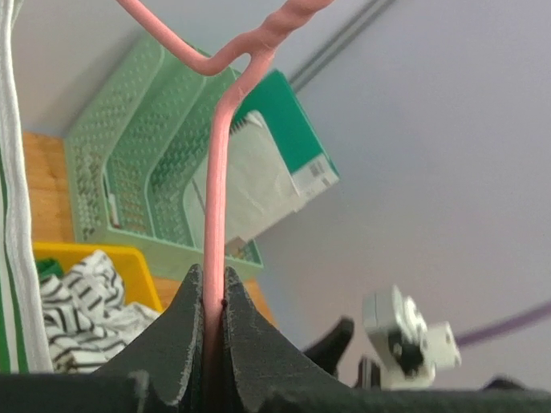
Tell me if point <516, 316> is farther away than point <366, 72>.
No

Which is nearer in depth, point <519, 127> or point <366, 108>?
Point <519, 127>

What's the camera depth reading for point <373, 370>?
15 inches

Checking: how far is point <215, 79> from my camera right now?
34 inches

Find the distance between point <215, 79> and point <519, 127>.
19 inches

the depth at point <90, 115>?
33 inches

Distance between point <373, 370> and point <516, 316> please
22 inches

